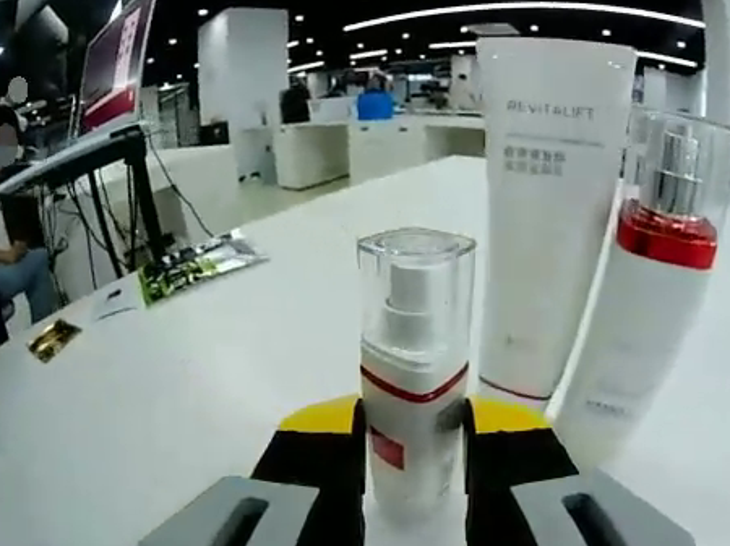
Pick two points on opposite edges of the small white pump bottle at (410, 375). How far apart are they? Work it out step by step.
Actual span ~ 3.3 cm
Edge pixels: (359, 375), (468, 375)
Span in pixels = 468 - 359 = 109 px
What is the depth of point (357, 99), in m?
2.811
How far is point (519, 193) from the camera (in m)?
0.119
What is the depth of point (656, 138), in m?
0.089
